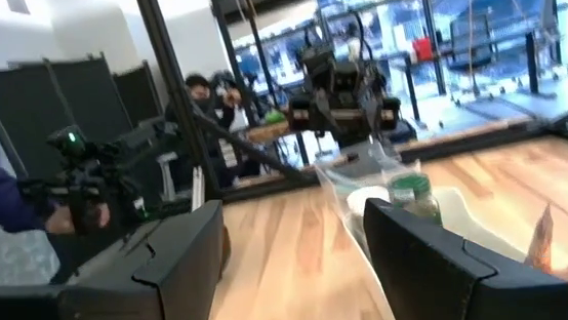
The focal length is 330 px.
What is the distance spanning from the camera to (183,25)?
10.787ft

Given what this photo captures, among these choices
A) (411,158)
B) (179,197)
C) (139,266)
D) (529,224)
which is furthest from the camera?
(179,197)

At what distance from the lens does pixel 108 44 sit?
334.4 cm

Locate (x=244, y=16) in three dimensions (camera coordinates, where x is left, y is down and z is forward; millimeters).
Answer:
(473, -1697, 3932)

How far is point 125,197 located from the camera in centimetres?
85.8

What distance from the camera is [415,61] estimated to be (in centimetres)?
396.2

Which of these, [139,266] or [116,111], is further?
[116,111]

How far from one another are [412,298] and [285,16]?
4.253m

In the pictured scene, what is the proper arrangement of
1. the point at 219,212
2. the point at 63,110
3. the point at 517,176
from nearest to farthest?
the point at 219,212 < the point at 517,176 < the point at 63,110

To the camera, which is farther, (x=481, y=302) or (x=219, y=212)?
(x=219, y=212)

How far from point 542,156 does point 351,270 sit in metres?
0.427

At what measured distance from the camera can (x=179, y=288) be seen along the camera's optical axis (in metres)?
0.071

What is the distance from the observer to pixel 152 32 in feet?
2.323

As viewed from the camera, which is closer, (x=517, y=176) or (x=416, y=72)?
(x=517, y=176)

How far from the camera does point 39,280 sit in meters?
2.246

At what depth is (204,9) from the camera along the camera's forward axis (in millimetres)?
3262

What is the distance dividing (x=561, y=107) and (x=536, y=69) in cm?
88.2

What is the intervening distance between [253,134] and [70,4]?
113.31 inches

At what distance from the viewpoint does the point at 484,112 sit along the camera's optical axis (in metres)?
3.485

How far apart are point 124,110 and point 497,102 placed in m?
3.984

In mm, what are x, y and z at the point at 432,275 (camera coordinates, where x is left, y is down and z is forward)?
(-35, 27, 79)

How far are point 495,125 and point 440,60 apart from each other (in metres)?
3.607

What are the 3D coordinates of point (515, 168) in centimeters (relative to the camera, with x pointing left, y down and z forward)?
(-39.2, 1.5, 57.9)
